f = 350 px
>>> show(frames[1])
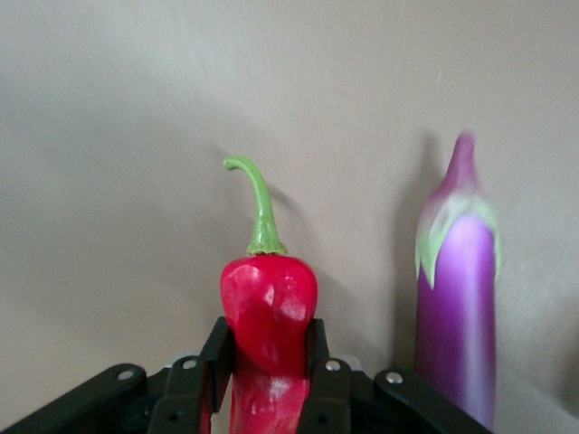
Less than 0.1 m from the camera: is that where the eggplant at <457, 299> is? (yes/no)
No.
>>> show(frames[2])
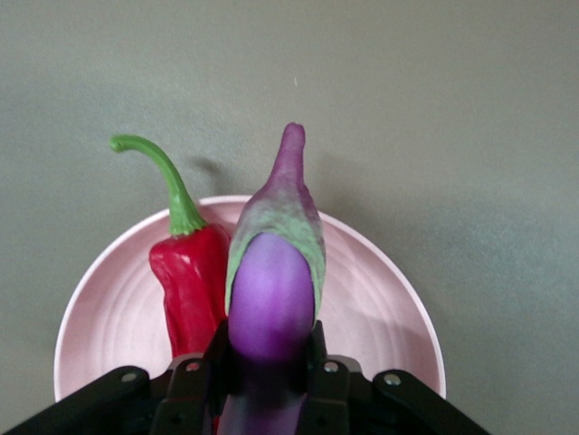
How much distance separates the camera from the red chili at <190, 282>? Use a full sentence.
From where the picture was taken, the red chili at <190, 282> is about 0.155 m away.
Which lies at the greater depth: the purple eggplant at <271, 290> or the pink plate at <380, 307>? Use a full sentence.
In terms of distance to the camera, between the purple eggplant at <271, 290> and the pink plate at <380, 307> the larger belongs to the pink plate.
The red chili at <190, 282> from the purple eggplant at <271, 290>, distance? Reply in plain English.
Straight-line distance, the red chili at <190, 282> to the purple eggplant at <271, 290>: 0.054 m.
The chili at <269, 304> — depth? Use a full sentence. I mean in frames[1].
In camera coordinates, the chili at <269, 304> has a depth of 0.138 m.
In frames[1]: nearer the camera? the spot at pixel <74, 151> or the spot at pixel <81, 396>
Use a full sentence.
Comparing the spot at pixel <74, 151> with the spot at pixel <81, 396>, the nearer to the camera is the spot at pixel <81, 396>.
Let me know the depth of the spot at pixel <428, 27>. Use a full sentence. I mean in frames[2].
Relative to the camera, the spot at pixel <428, 27> sits at a depth of 0.181 m.
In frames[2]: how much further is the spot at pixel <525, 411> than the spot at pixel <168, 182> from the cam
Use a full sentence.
The spot at pixel <525, 411> is more remote from the camera than the spot at pixel <168, 182> by 0.034 m.
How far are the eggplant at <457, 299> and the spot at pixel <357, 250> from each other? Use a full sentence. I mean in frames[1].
As the crow flies, the eggplant at <457, 299> to the spot at pixel <357, 250> is 0.058 m.
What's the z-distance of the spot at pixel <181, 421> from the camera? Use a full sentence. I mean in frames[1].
Looking through the camera, the spot at pixel <181, 421> is about 0.084 m away.
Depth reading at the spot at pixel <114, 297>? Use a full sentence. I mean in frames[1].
The camera is separated from the spot at pixel <114, 297> by 0.213 m.
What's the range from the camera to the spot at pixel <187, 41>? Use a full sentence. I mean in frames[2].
As far as I can tell, the spot at pixel <187, 41> is 0.188 m from the camera.
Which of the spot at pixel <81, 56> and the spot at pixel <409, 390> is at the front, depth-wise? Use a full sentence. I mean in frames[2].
For the spot at pixel <81, 56> versus the spot at pixel <409, 390>, closer to the camera is the spot at pixel <409, 390>.
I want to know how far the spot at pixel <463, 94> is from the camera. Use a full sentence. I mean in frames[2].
Looking through the camera, the spot at pixel <463, 94> is about 0.183 m away.
